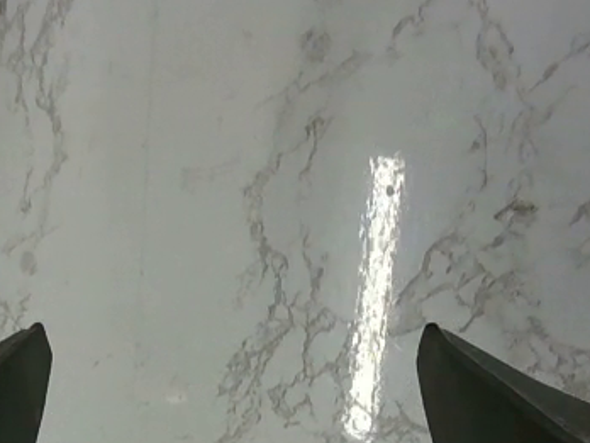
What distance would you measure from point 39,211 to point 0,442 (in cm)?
23.9

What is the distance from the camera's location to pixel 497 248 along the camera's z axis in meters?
0.229

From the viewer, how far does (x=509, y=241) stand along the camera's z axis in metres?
0.227

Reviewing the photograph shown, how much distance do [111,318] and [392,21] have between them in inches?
7.36

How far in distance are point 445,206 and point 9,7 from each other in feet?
0.809

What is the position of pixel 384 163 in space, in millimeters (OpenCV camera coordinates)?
(32, -21, 246)

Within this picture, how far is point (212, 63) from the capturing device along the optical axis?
278 millimetres

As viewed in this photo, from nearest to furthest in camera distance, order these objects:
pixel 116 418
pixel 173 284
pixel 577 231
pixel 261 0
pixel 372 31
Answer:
pixel 577 231 < pixel 372 31 < pixel 261 0 < pixel 173 284 < pixel 116 418

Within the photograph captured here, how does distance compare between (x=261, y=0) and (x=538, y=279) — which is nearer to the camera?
(x=538, y=279)

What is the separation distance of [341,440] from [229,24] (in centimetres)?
17.3

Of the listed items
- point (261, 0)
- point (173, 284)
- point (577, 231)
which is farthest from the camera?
point (173, 284)

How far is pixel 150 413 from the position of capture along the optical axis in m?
0.309

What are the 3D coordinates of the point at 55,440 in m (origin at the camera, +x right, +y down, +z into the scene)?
(-0.129, 0.118, 0.342)

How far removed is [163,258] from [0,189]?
0.385 feet

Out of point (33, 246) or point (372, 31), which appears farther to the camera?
point (33, 246)

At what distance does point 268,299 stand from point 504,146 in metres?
0.109

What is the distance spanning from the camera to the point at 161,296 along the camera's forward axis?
300mm

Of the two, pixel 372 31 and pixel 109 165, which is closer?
pixel 372 31

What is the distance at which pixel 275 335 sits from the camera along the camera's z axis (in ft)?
0.893

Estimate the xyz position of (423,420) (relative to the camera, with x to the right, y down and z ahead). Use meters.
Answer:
(0.047, 0.073, 0.245)

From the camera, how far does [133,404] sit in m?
0.313

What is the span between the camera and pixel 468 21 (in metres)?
0.229

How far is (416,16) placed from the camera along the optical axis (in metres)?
0.237
